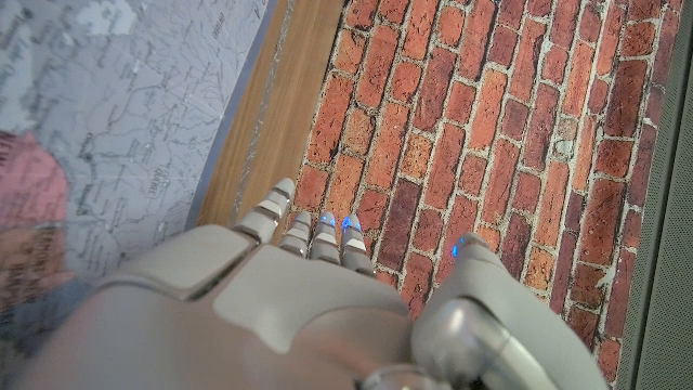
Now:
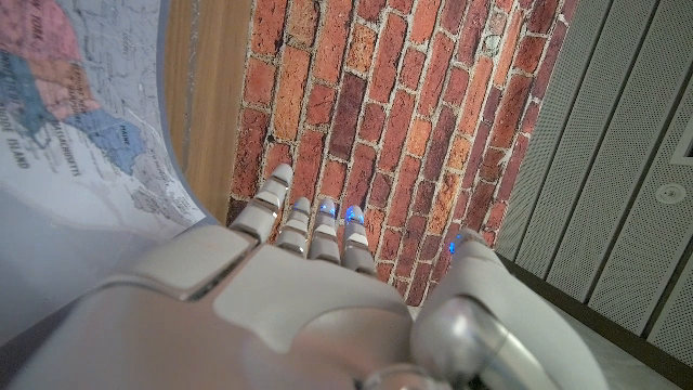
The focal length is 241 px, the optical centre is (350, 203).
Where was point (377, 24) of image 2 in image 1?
[433, 133]
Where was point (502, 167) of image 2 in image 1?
[605, 290]
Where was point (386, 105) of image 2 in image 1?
[443, 211]
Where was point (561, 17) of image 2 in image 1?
[647, 121]
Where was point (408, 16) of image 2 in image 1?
[466, 126]
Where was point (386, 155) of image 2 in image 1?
[445, 267]
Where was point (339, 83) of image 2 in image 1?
[392, 189]
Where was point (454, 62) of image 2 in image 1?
[521, 167]
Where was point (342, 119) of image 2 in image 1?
[394, 226]
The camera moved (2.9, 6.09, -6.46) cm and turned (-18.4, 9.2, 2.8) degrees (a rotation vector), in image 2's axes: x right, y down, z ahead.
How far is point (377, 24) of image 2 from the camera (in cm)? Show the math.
Match in image 1: (433, 133)
Lens distortion: small, but non-square pixels can throw off triangulation
Depth ≈ 55.1 cm
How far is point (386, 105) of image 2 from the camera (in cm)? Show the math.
Match in image 1: (443, 211)
Lens distortion: small, but non-square pixels can throw off triangulation
Depth ≈ 60.0 cm
